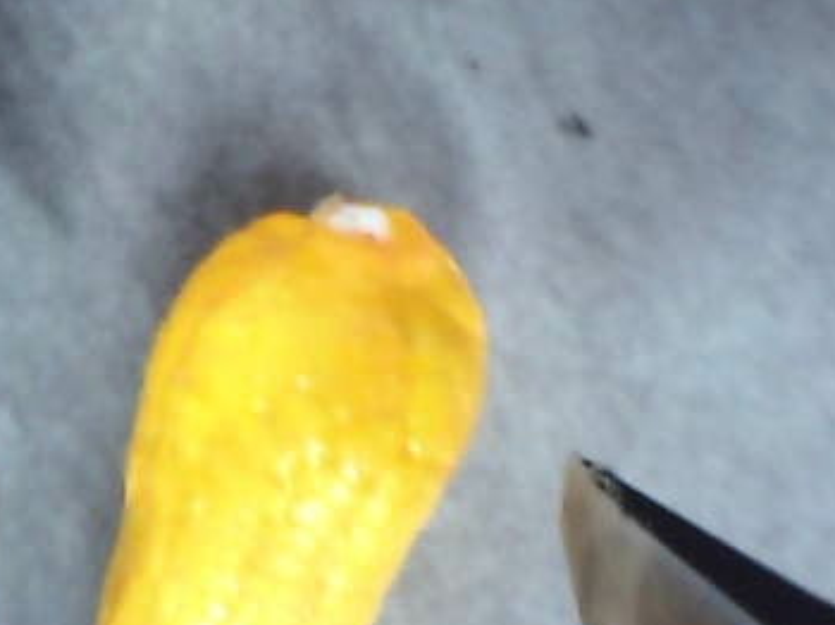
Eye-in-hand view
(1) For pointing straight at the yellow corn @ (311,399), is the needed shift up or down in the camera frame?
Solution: Up
